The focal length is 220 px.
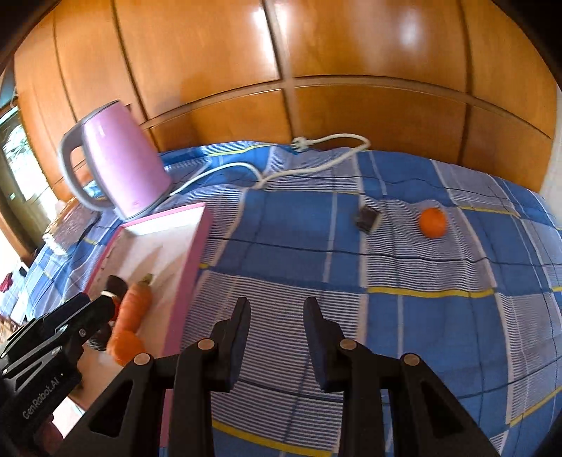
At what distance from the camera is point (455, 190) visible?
0.27 meters

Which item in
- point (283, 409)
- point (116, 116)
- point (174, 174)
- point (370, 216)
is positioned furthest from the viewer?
point (174, 174)

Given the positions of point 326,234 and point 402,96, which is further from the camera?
point 402,96

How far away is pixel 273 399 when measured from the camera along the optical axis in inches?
5.44

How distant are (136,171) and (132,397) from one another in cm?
39.7

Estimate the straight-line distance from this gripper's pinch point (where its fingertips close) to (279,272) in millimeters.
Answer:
101

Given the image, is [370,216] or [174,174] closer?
[370,216]

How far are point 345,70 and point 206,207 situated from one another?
1.142 feet

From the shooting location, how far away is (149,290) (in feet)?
0.69

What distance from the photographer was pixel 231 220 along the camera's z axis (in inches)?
11.92

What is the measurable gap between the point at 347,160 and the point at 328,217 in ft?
0.52

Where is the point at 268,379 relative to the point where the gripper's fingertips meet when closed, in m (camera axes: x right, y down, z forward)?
(-0.007, 0.072, 0.022)

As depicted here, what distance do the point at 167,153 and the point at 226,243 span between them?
381 mm

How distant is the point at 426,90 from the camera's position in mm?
256

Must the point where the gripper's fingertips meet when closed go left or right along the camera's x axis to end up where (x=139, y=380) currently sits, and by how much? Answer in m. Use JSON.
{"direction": "left", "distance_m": 0.047}

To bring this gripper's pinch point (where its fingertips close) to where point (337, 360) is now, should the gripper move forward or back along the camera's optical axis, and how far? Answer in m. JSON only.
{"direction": "back", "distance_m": 0.058}

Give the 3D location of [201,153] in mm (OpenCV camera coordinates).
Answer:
(-178, -217, 457)

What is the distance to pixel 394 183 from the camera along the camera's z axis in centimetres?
29.8

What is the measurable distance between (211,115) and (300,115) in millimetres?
201

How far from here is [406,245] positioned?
8.66 inches

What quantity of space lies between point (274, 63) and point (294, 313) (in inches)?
16.72

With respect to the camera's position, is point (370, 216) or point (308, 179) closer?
point (370, 216)

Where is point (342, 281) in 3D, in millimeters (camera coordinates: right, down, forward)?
(67, 36, 210)

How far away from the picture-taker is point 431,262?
199mm

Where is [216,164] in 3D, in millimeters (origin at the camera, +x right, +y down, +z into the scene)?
(-138, -187, 464)

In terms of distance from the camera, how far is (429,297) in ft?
0.56

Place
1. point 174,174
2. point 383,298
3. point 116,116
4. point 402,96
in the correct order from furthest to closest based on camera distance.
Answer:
point 174,174 > point 402,96 > point 116,116 > point 383,298
